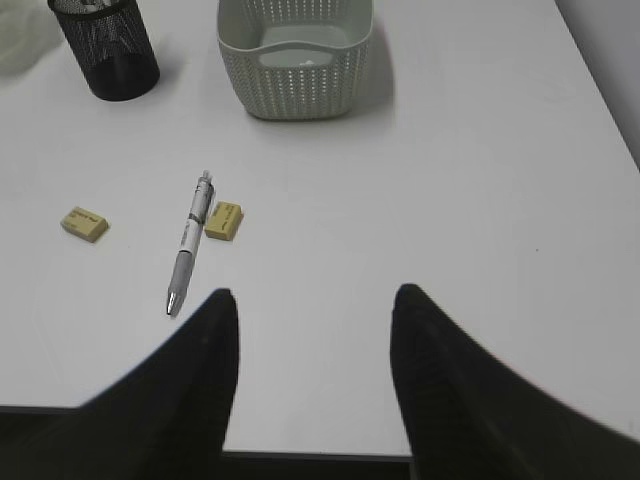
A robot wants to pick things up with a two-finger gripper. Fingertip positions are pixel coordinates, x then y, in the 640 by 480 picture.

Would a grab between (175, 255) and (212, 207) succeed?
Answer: No

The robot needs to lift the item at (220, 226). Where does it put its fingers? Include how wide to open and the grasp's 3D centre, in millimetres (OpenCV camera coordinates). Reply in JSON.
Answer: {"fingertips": [[202, 217], [248, 228]], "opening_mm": 43, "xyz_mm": [-83, 1, 417]}

